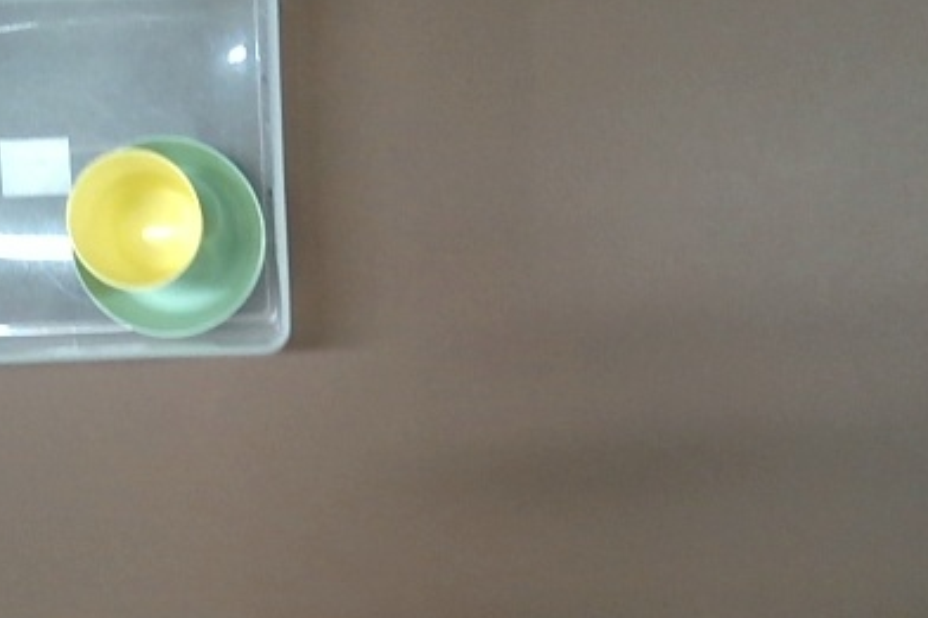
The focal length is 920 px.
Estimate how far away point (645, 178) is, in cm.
60.3
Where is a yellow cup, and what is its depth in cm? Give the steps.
Location: (133, 204)
Edge pixels: (134, 147), (134, 290)
Size in pixels = 290 - 147 = 143 px
Actual size ≈ 7.6 cm
Distance from the camera = focal length * actual size / size in pixels = 920 * 7.6 / 143 = 48.9 cm
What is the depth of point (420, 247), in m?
0.605
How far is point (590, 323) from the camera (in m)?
0.615
